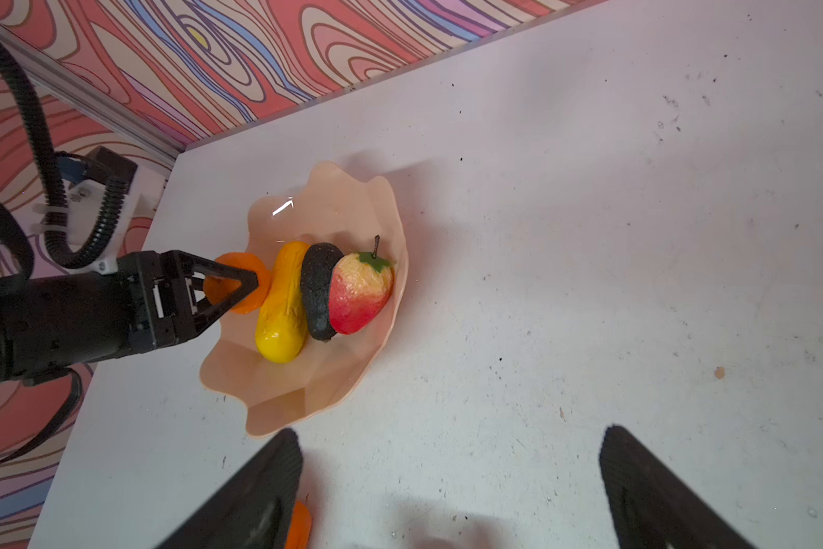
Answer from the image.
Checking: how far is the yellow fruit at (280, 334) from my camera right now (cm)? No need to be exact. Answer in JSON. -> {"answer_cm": 34}
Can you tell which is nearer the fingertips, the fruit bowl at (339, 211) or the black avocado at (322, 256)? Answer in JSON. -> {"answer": "black avocado"}
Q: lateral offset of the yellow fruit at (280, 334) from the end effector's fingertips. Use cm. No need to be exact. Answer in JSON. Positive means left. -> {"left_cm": 16}
